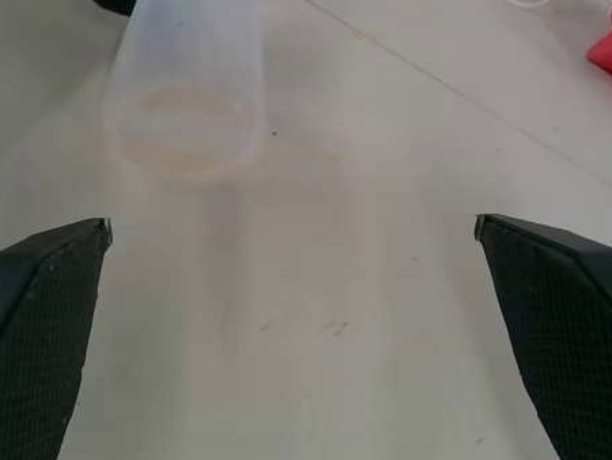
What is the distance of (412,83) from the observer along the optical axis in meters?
0.404

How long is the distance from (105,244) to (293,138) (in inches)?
9.08

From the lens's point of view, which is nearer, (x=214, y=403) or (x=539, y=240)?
(x=539, y=240)

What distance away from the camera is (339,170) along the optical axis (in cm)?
31.3

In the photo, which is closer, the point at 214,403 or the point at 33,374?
the point at 33,374

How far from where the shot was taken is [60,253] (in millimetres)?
77

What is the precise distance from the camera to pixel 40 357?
0.069 metres

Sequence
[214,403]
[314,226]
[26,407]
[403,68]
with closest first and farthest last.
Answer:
[26,407] < [214,403] < [314,226] < [403,68]

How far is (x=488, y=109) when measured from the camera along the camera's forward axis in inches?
16.08

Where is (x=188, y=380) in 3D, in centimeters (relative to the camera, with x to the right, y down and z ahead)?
(-4.5, 5.7, 20.7)

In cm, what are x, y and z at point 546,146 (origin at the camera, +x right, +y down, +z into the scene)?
(17.3, -6.1, 39.4)

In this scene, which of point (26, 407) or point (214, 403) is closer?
point (26, 407)

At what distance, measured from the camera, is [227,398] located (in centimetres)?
20.8

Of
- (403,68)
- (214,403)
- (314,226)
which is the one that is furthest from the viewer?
(403,68)

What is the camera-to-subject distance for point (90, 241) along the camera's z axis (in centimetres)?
9.0

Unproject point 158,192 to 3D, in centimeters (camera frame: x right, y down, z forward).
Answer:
(-7.4, -1.9, 26.5)

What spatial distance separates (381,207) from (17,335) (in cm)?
25.1

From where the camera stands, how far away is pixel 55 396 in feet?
0.241

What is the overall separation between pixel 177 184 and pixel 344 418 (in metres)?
0.139

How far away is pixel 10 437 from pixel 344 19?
0.439 meters

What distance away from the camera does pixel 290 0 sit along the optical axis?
1.451 ft

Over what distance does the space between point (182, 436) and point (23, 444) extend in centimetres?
13.5
